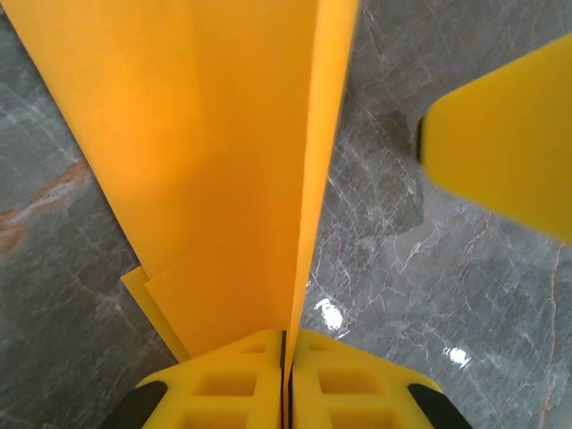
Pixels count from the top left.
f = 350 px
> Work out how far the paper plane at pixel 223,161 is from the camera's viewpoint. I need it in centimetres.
about 8.9 centimetres
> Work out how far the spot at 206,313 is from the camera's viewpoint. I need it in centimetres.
about 8.8 centimetres
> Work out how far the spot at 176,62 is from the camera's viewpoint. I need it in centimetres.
about 8.2 centimetres
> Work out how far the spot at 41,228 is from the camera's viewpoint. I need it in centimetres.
about 7.2 centimetres
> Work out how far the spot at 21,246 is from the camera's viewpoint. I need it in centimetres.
about 7.1 centimetres
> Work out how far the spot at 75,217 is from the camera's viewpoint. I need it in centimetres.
about 7.5 centimetres
